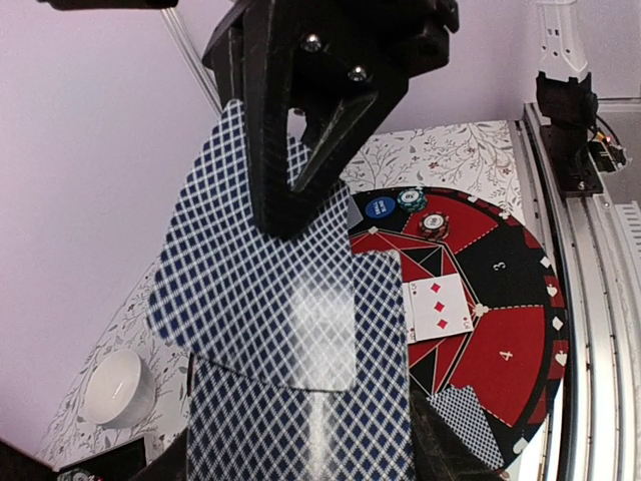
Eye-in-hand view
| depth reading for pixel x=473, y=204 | 449 mm |
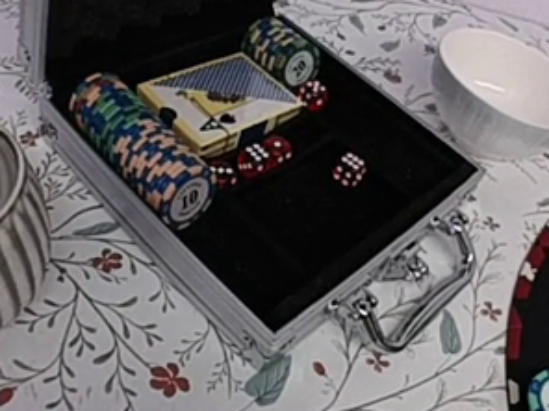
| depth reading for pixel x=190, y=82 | 398 mm |
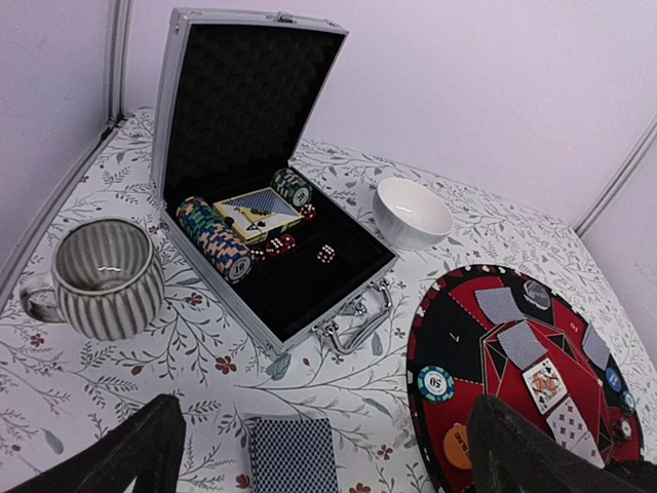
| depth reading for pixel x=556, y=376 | 396 mm |
